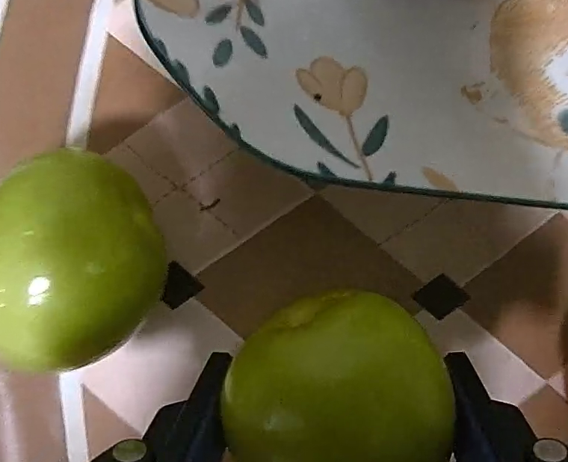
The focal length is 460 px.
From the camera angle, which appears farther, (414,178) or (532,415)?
(532,415)

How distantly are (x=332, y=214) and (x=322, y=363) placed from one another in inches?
2.43

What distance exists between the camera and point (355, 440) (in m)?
0.081

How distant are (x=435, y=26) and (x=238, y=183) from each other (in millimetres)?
81

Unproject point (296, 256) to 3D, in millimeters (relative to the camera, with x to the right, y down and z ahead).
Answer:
(4, 8, 139)

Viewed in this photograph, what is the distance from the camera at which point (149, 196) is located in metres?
0.141

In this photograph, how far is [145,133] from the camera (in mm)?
142

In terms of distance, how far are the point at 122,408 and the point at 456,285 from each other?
0.117 metres

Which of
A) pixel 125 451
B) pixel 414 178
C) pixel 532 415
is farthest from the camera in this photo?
pixel 532 415

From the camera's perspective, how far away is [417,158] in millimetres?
119

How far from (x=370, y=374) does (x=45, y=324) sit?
0.241 feet

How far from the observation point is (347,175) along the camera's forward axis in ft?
0.364

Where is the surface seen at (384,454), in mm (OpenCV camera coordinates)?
(19, 44, 82)

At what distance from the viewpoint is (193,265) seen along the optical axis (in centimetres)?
14.0

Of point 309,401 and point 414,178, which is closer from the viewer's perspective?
point 309,401

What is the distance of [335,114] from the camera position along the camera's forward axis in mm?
128

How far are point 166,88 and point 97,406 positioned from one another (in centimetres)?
10.8

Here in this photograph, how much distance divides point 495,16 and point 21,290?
6.37 inches

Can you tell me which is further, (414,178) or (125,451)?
(414,178)

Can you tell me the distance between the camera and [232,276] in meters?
0.139

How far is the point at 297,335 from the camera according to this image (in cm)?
9.1

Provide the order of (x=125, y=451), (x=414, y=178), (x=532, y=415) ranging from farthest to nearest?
1. (x=532, y=415)
2. (x=414, y=178)
3. (x=125, y=451)

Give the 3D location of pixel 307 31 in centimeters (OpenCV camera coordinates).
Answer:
(0.6, -6.2, 13.3)
